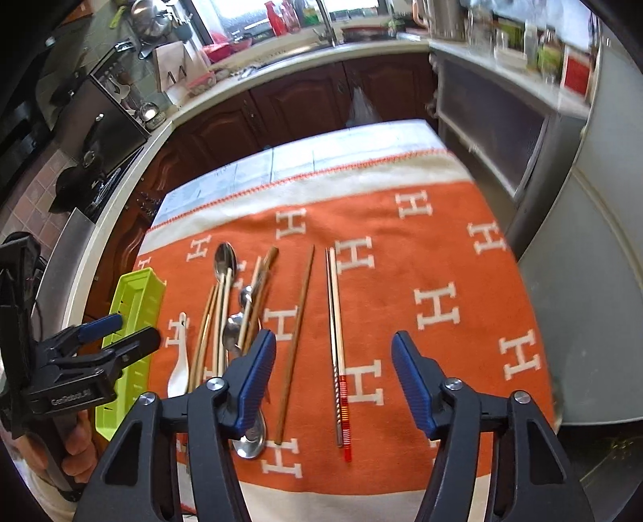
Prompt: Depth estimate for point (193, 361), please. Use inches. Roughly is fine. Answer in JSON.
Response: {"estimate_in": 11}

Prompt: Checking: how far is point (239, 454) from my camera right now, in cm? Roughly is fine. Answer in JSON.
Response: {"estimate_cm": 22}

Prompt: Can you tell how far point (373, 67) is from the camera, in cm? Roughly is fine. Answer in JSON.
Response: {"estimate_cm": 70}

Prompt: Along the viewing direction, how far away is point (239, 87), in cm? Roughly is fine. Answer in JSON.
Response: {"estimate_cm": 70}

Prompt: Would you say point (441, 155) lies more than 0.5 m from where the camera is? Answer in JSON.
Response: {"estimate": false}

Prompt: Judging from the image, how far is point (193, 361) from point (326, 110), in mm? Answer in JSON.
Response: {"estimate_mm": 985}

